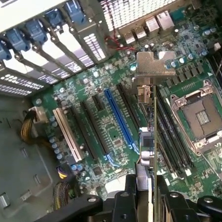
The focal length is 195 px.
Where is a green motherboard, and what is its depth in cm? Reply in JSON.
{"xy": [96, 128], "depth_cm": 29.4}
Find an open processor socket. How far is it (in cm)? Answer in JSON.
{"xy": [202, 115], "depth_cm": 29.5}
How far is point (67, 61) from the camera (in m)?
0.247
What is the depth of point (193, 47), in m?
0.296
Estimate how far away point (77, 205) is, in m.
0.094
